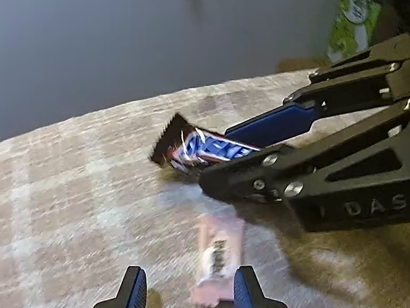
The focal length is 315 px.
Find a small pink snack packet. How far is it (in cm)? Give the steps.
Position in the image: (216, 258)
Edges: (198, 260), (243, 263)
Size in the image = √((243 − 198)² + (263 − 260)²) = 45 px
Real size ≈ 2.1 cm
Depth = focal length × real size / size in the image = 315 × 2.1 / 45 = 14.7 cm
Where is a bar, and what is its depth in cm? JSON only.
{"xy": [196, 151], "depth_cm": 16.7}
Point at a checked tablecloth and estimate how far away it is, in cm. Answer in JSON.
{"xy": [17, 238], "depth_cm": 14.8}
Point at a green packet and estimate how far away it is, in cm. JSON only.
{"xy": [352, 24], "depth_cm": 65.3}
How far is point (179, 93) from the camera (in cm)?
23.2
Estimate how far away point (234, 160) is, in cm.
14.9
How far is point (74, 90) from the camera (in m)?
0.586
